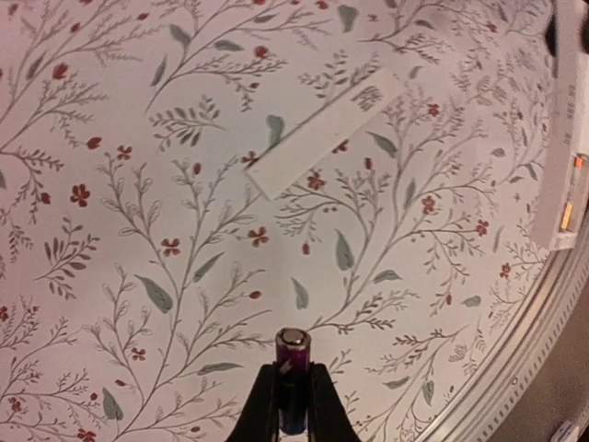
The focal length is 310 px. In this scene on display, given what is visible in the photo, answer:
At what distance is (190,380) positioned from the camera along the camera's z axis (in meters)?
0.209

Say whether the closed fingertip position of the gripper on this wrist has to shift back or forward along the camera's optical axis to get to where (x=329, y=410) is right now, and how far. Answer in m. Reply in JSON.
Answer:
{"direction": "back", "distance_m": 0.027}

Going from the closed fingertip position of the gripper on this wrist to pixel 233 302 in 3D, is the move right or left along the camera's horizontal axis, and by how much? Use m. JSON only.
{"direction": "left", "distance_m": 0.042}

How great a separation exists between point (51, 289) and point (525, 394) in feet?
1.790

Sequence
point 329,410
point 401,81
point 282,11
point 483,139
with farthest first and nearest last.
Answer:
1. point 483,139
2. point 401,81
3. point 282,11
4. point 329,410

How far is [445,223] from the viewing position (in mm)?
258

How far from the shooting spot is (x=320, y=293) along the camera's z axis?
0.231 meters

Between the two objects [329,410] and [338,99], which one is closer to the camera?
[329,410]

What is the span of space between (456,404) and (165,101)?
1.314 feet

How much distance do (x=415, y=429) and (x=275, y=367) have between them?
0.278 metres

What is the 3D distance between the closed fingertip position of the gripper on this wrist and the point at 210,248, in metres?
0.137

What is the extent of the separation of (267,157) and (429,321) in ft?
0.656

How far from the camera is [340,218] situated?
0.771ft

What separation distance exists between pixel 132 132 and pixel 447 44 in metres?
0.305

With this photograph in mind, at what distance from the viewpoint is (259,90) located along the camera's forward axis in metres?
0.221

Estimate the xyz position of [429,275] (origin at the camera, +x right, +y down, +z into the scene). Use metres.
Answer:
(0.120, 0.052, 0.254)

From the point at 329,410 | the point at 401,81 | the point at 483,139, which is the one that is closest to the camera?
the point at 329,410

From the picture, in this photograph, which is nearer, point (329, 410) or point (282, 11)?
point (329, 410)

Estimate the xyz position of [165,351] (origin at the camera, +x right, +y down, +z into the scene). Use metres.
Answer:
(-0.094, 0.100, 0.205)

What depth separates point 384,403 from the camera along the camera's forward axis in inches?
9.68

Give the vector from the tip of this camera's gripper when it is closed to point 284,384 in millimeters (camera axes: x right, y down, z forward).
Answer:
(-2, -3, -9)

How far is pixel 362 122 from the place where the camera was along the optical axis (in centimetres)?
23.6

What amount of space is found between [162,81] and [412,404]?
35.8cm

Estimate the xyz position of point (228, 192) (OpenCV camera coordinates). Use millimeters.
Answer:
(-44, -16, 217)

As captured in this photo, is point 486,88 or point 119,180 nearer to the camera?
point 119,180

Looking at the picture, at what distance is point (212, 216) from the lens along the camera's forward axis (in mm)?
214

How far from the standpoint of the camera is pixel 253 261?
0.723ft
